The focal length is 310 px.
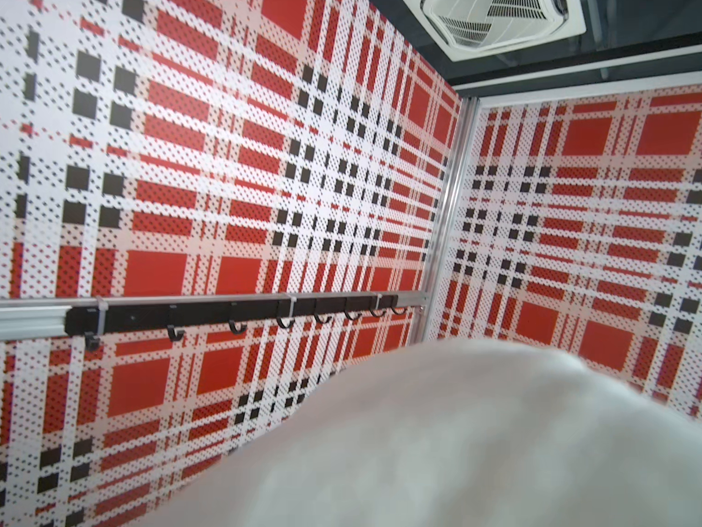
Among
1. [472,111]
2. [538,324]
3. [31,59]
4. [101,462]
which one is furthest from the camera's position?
[472,111]

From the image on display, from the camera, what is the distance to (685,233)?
585 mm

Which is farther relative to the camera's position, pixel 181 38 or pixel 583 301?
pixel 583 301

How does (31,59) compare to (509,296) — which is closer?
(31,59)

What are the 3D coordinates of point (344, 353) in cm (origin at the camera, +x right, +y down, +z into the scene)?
(-1.8, 18.8, 70.3)

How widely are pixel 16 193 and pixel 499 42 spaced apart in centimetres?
297.8

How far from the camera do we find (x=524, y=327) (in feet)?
2.40

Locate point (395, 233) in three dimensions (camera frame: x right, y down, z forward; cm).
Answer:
(9.8, -6.5, 72.3)

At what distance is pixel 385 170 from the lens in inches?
25.30

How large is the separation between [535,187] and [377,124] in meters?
0.39

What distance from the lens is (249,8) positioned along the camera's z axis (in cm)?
37.4

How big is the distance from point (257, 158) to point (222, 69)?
107mm

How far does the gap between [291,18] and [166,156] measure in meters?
0.25

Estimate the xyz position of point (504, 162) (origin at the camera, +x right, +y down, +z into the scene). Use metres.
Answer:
(0.362, -0.227, 0.774)

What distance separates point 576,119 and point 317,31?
569 millimetres

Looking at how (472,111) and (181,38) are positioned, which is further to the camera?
(472,111)

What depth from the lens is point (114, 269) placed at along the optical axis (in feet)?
1.09

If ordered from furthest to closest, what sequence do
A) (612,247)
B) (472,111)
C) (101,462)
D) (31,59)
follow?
1. (472,111)
2. (612,247)
3. (101,462)
4. (31,59)

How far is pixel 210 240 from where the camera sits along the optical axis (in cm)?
40.6

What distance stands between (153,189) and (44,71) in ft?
0.42

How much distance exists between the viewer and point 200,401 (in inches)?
18.45

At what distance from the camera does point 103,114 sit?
291 millimetres

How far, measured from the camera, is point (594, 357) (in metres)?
0.66
